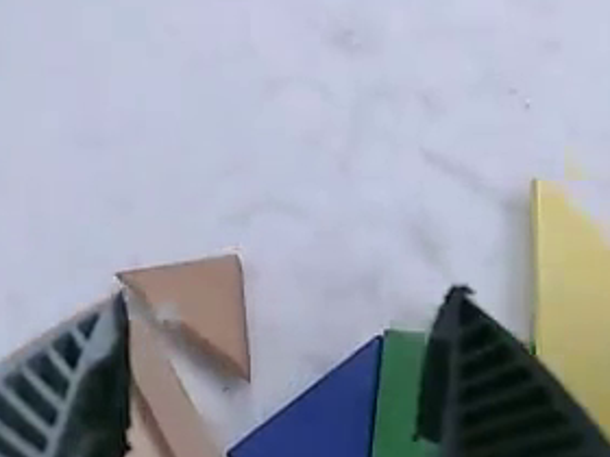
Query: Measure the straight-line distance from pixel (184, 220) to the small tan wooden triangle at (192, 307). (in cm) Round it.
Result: 3 cm
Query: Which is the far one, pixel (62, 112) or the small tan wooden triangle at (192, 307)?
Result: pixel (62, 112)
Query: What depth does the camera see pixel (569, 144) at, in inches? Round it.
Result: 11 in
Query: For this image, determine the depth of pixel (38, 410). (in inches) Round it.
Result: 4 in
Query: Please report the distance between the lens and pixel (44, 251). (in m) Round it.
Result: 0.30 m
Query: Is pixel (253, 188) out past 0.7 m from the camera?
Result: no
